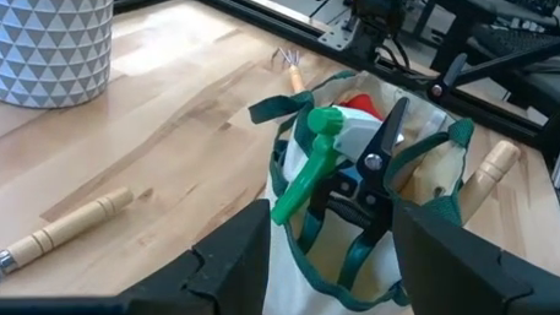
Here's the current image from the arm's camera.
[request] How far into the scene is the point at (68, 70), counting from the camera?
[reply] 394 millimeters
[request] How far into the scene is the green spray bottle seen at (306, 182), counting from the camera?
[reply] 226 millimeters
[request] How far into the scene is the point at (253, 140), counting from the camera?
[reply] 469 millimeters
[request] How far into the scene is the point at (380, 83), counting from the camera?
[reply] 366 millimeters
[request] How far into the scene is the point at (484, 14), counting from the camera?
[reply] 889 millimeters
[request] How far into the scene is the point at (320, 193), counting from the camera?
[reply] 231 millimeters
